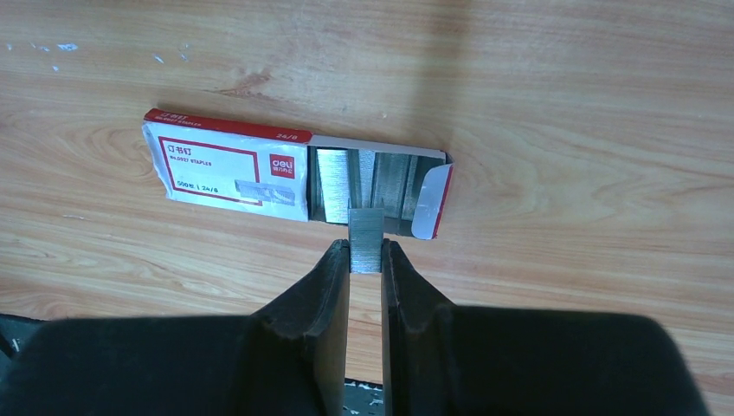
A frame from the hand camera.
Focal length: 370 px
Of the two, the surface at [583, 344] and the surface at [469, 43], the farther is the surface at [469, 43].
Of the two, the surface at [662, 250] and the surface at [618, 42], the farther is the surface at [662, 250].
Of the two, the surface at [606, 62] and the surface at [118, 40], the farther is the surface at [118, 40].
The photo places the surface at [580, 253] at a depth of 16 centimetres.
